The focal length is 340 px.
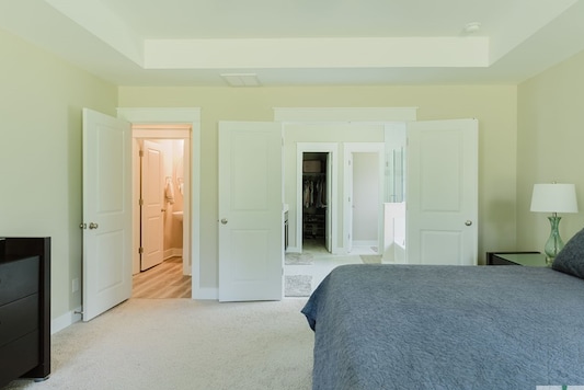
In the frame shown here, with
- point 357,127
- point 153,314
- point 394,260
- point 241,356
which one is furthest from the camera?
point 357,127

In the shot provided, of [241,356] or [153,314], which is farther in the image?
[153,314]

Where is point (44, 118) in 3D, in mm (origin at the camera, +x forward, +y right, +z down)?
(2782, -2013, -618)

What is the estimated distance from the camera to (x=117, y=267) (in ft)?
11.4

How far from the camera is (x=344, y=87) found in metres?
3.63

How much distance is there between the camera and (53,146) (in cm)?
287

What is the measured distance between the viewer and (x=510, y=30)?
2.67 m

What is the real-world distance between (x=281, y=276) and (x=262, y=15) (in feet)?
8.23

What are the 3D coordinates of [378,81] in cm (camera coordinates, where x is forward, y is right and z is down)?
(346, 90, -117)

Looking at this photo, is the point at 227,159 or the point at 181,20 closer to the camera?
the point at 181,20

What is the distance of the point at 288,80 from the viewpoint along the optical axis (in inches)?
137

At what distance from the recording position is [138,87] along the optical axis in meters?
3.75

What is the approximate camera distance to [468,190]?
3374 mm

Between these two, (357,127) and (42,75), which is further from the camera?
(357,127)

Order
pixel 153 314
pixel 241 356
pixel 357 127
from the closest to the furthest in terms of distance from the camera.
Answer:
1. pixel 241 356
2. pixel 153 314
3. pixel 357 127

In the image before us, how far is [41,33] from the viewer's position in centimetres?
249

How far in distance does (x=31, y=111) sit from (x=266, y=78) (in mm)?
1991

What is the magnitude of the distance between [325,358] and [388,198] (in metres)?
4.75

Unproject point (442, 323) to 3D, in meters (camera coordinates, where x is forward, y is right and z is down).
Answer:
(1.16, 0.53, 0.45)

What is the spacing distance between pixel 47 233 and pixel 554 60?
14.9ft

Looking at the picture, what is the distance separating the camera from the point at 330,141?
626 centimetres

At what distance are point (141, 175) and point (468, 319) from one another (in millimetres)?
4803

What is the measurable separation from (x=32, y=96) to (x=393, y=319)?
120 inches
